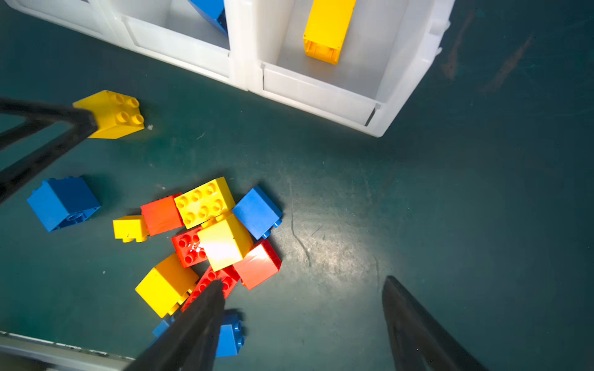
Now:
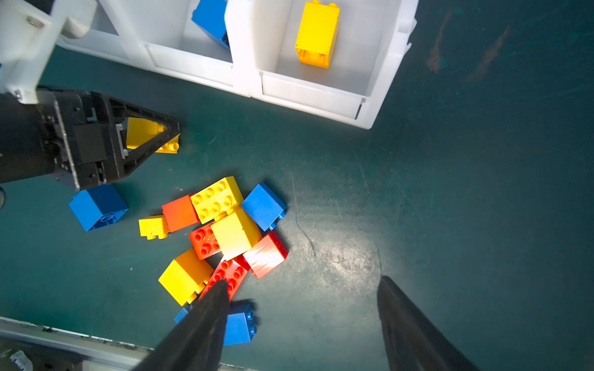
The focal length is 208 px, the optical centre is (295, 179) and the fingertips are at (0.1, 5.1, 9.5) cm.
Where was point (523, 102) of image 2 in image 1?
[537, 118]
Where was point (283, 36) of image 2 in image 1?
[288, 23]
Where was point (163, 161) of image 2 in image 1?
[143, 155]
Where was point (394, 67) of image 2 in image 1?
[420, 73]
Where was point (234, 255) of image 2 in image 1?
[222, 266]
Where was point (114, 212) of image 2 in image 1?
[83, 210]
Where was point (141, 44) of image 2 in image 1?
[118, 17]
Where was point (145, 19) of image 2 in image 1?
out of view
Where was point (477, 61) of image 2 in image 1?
[495, 71]
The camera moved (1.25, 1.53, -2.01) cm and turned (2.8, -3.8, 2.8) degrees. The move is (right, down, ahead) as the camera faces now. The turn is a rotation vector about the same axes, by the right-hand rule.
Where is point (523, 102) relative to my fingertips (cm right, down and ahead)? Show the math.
Match in image 1: (537, 118)
Lens distortion: small
Corrected for the turn = (537, 118) rotated by (-2.8, 3.8, -2.8) degrees = (565, 111)
Parallax in x = 565 - 523 = 42 px
Pixels from centre = 565 - 295 = 270 px
Depth = (focal length · move right - pixels from centre · move ahead) / parallax = (208 · 1.25 - 270 · (-2.01)) / 42 = (260 - (-542.7)) / 42 = 802.7 / 42 = 19.1 cm
Right of the camera ≈ 21.0 cm
Down from the camera ≈ -6.6 cm
Offset = (right, down, depth) - fingertips = (21.0, -6.6, 19.1) - (0.1, 5.1, 9.5) = (20.9, -11.7, 9.6) cm
If I closed now, would that point be between the fingertips? no
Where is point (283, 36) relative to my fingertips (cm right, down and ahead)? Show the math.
Match in image 1: (288, 23)
Lens distortion: small
Corrected for the turn = (288, 23) rotated by (-2.8, 3.8, -2.8) degrees = (295, 39)
Parallax in x = 295 - 283 = 12 px
Pixels from centre = 295 - 295 = 0 px
Depth = (focal length · move right - pixels from centre · move ahead) / parallax = (208 · 1.25 - 0 · (-2.01)) / 12 = (260 - 0) / 12 = 260 / 12 = 21.7 cm
Right of the camera ≈ -1.3 cm
Down from the camera ≈ -13.9 cm
Offset = (right, down, depth) - fingertips = (-1.3, -13.9, 21.7) - (0.1, 5.1, 9.5) = (-1.4, -19.0, 12.2) cm
If I closed now, would that point be between the fingertips? no
